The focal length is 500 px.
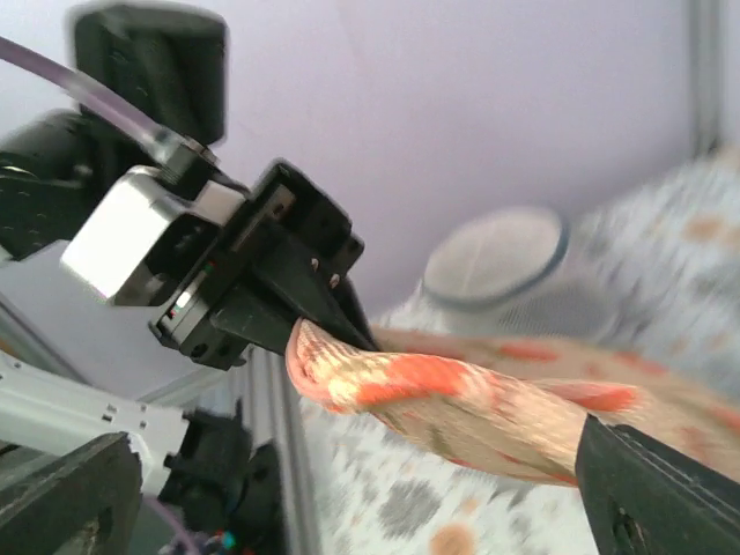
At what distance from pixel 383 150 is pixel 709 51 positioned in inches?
18.26

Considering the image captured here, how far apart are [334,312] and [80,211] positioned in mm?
167

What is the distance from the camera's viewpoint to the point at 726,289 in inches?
20.99

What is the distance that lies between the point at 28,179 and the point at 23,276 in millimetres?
477

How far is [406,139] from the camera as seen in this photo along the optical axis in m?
0.666

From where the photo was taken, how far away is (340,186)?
0.679 metres

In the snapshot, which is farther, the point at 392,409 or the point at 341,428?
the point at 341,428

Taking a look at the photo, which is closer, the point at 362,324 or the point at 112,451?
the point at 112,451

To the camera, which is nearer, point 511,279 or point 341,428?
point 511,279

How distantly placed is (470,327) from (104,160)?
37.1cm

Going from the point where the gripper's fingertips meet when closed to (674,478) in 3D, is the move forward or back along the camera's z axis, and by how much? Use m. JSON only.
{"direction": "back", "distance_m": 0.022}

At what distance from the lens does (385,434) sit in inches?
21.98

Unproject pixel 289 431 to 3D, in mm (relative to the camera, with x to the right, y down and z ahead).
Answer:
(-100, 192, 614)

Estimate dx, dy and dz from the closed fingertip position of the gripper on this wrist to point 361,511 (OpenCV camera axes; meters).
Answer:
(-0.009, 0.201, 0.401)

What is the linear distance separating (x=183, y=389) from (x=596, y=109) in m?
0.738

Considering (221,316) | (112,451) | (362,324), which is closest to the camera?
(112,451)

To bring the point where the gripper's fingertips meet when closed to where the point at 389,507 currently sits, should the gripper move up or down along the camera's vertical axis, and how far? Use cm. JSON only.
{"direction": "down", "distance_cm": 19.2}

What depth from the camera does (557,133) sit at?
709mm

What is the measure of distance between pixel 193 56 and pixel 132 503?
0.197m

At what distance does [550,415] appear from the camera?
128 millimetres

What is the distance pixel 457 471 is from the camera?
1.607ft

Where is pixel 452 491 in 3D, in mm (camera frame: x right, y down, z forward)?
(79, 206, 475)

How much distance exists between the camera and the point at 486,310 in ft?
1.598

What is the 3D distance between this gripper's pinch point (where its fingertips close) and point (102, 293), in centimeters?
11.3

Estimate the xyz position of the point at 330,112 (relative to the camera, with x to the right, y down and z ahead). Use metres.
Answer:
(-0.051, -0.208, 0.628)

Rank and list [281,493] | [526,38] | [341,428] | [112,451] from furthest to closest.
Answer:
[526,38], [341,428], [281,493], [112,451]

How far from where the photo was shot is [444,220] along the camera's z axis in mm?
741
